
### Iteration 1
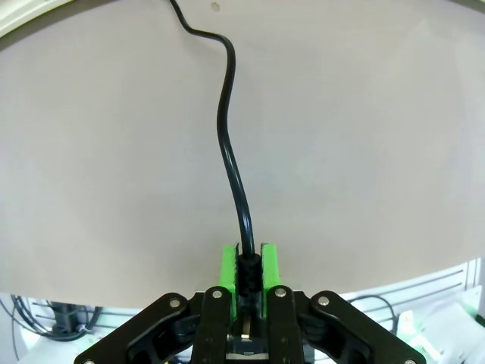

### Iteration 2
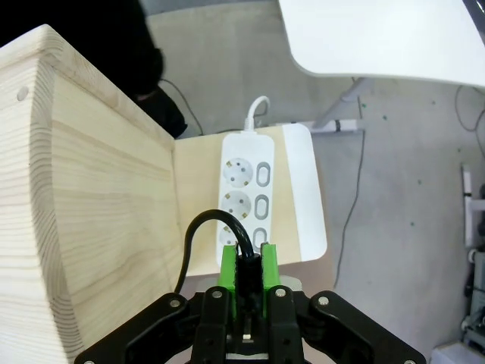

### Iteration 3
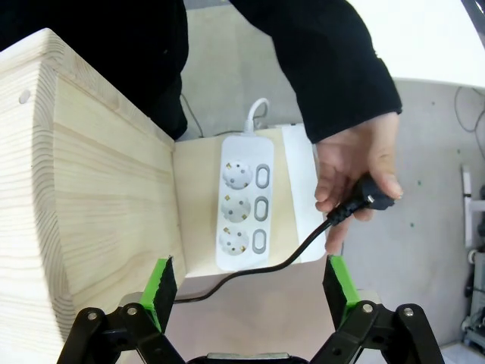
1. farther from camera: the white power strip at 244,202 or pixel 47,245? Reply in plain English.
For the white power strip at 244,202 versus pixel 47,245, the deeper object is the white power strip at 244,202.
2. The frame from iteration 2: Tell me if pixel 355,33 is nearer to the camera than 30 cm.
No
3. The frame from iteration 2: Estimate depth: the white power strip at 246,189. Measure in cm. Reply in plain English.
The z-distance from the camera to the white power strip at 246,189 is 34.8 cm.
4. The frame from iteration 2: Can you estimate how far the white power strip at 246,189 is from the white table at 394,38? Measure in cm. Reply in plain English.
The actual distance between the white table at 394,38 and the white power strip at 246,189 is close to 47.6 cm.
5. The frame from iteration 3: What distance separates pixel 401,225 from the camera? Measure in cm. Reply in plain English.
Pixel 401,225 has a depth from the camera of 134.1 cm.
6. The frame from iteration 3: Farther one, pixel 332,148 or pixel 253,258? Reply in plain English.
Ranking pixel 332,148 and pixel 253,258 by depth, the farther comes out as pixel 253,258.
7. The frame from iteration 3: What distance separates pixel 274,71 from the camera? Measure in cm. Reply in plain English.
Pixel 274,71 sits 138.1 cm from the camera.
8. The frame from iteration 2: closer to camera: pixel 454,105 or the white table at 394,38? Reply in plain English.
Of pixel 454,105 and the white table at 394,38, nearest the camera position is the white table at 394,38.
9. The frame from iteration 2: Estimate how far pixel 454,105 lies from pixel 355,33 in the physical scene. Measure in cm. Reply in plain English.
As the crow flies, pixel 355,33 to pixel 454,105 is 150.7 cm.
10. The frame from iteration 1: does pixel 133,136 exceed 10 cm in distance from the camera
Yes
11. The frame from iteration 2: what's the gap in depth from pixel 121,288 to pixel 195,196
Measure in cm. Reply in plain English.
The difference in camera distance, pixel 195,196 minus pixel 121,288, is 21.2 cm.
